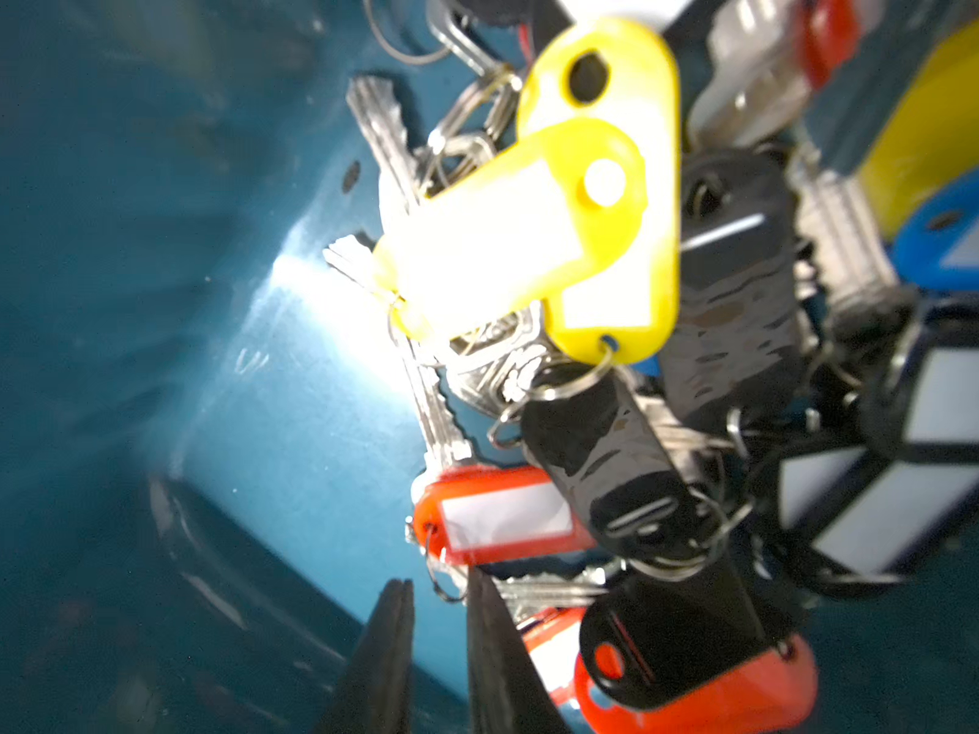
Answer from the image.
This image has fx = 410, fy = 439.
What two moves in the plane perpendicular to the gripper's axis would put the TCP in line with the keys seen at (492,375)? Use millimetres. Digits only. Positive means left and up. (-10, 46)
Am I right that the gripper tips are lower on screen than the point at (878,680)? no
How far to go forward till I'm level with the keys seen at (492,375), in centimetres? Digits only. 1.6
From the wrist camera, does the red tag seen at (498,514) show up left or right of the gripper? right
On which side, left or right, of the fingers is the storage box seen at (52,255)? left
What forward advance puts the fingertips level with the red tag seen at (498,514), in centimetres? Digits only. 1.1
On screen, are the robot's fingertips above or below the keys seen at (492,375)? below
